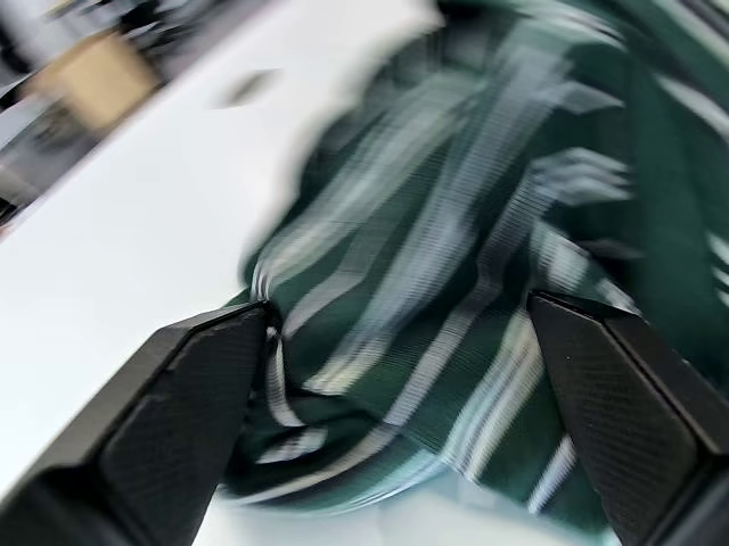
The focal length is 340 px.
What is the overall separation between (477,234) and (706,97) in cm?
8.6

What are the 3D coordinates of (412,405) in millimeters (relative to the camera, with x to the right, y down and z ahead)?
(8, 27, 81)

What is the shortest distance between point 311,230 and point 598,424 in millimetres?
83

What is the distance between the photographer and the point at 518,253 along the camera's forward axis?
0.304ft

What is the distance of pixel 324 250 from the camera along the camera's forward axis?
97mm

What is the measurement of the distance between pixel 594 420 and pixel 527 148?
0.224 ft

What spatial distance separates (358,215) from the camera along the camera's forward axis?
3.83 inches

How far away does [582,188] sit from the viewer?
89mm

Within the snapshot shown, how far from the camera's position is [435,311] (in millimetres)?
88

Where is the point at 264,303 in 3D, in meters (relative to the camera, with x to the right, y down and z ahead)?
(-0.032, 0.003, 0.098)

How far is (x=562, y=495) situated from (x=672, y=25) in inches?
6.01

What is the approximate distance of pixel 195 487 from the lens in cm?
6.4

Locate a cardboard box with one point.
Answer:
(101, 75)

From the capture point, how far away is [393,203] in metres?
0.095

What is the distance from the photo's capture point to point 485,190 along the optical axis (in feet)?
0.303
